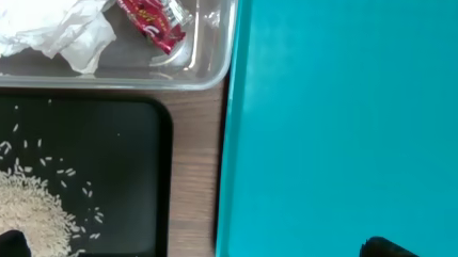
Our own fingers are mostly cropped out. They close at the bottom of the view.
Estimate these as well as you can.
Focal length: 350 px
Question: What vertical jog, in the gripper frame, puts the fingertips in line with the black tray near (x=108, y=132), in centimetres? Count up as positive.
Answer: -6.9

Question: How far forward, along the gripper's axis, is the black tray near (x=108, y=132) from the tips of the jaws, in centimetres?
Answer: 20.7

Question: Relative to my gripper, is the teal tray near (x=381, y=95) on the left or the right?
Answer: right

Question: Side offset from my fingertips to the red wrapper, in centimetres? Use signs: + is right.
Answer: -3.2

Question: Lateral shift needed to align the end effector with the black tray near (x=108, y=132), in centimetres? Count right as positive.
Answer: -7.9

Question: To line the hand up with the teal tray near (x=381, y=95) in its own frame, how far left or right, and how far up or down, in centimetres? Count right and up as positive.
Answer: [17.9, -4.6]

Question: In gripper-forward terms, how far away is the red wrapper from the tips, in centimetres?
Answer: 20.9

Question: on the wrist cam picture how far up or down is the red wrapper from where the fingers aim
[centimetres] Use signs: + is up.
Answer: 3.7

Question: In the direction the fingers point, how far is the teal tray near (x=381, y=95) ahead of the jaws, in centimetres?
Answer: 24.3

